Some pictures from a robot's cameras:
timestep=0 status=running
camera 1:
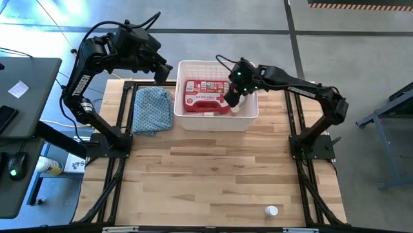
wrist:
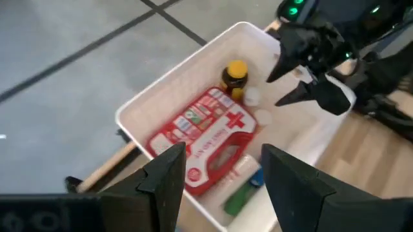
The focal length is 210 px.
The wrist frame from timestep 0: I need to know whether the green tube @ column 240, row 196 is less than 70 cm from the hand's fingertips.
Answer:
Yes.
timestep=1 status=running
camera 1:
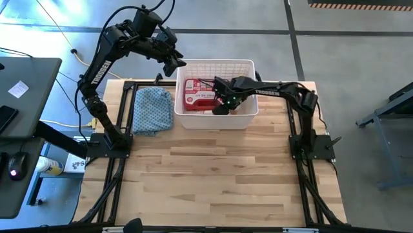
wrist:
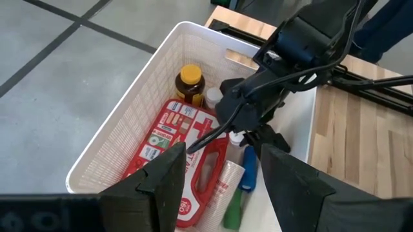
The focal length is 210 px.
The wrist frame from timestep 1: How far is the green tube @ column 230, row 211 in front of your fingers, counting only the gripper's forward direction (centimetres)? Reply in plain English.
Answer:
Along the tool axis, the green tube @ column 230, row 211 sits beyond the tool tip by 24.4 cm.
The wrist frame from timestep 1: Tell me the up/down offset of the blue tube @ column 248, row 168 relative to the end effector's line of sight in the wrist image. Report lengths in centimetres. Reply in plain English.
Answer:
On the wrist cam picture, the blue tube @ column 248, row 168 is away from where the fingers aim, vertically, by 21.0 cm down.
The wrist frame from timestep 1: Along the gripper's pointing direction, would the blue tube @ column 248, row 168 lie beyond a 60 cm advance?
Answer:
No.
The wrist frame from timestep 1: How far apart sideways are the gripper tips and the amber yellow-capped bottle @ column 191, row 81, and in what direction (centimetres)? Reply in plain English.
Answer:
The TCP must translate sideways to align with the amber yellow-capped bottle @ column 191, row 81, by 4.7 cm left.
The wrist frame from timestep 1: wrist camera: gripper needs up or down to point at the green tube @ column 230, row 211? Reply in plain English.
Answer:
To point straight at the green tube @ column 230, row 211, the robot's hand shifts in its camera picture down.
